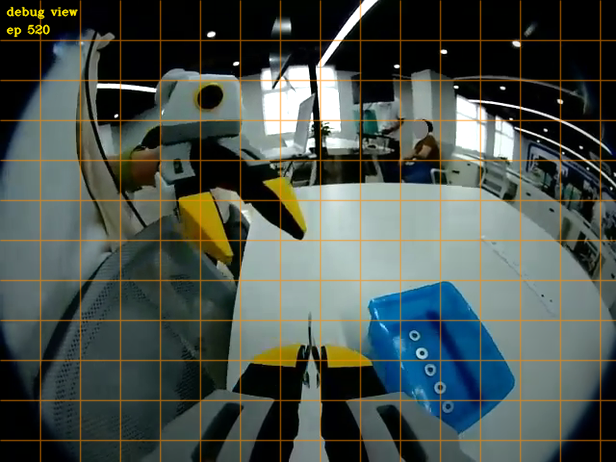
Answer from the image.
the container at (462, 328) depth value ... 17.6 cm
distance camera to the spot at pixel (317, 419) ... 14.0 cm
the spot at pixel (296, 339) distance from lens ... 22.4 cm
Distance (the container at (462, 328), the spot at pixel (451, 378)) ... 6.2 cm
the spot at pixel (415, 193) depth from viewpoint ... 64.9 cm
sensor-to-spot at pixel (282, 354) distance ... 8.5 cm
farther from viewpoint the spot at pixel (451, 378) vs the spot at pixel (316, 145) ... the spot at pixel (316, 145)
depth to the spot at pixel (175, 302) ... 21.4 cm
